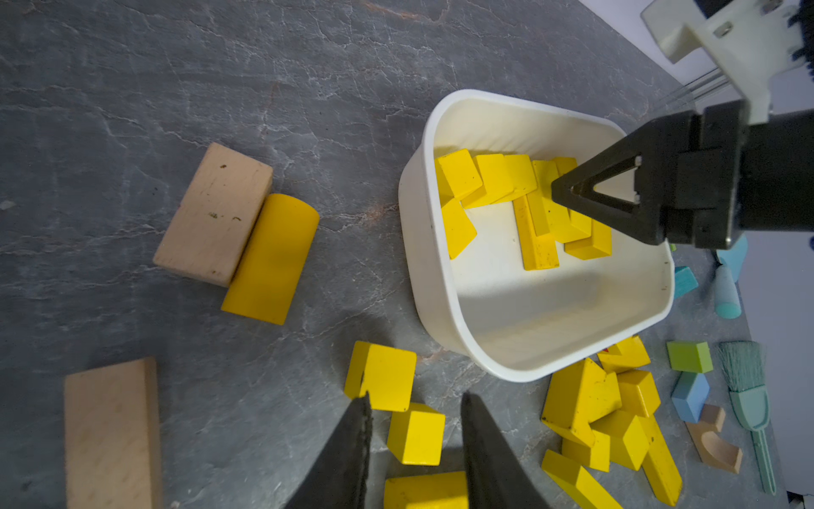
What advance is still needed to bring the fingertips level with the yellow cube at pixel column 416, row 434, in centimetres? Still 3.8 centimetres.
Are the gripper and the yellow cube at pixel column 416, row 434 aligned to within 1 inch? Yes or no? No.
